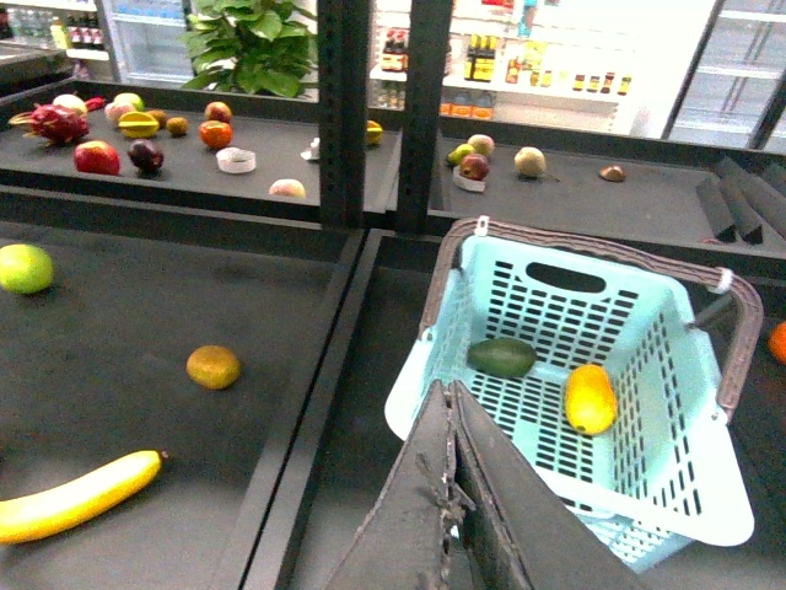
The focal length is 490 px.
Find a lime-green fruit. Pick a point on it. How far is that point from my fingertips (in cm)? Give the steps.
Where the fingertips would meet: at (442, 391), depth ≈ 10.2 cm
Lime-green fruit: at (26, 266), depth ≈ 78.6 cm
Ahead = object depth - fingertip depth = 78.6 - 10.2 = 68.4 cm
Right of the fingertips ≈ -60.3 cm
Down from the fingertips ≈ -7.7 cm
Total distance = √(ahead² + right² + down²) = √(68.4² + (-60.3)² + (-7.7)²) = 91.5 cm
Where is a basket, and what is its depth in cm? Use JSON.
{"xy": [688, 492], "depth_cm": 42.7}
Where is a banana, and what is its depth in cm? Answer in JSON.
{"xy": [73, 499], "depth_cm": 50.0}
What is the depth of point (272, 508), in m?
0.474
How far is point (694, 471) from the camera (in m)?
0.429
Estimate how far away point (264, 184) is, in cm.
120.3
